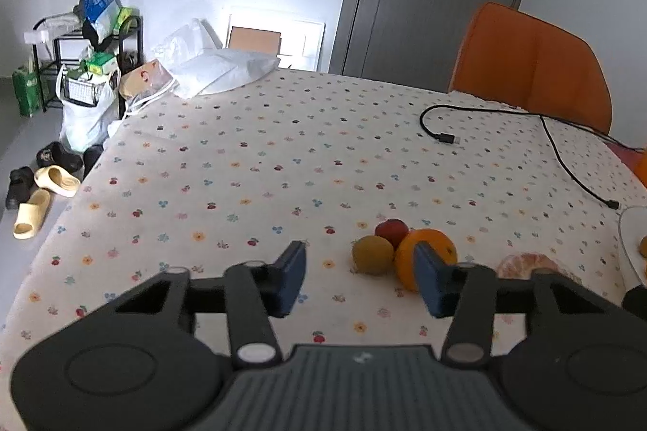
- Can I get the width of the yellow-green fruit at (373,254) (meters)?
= 0.028
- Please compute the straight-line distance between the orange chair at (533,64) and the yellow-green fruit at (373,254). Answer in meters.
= 0.754
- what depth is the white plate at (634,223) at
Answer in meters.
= 0.303
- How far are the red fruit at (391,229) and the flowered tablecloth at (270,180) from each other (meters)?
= 0.111
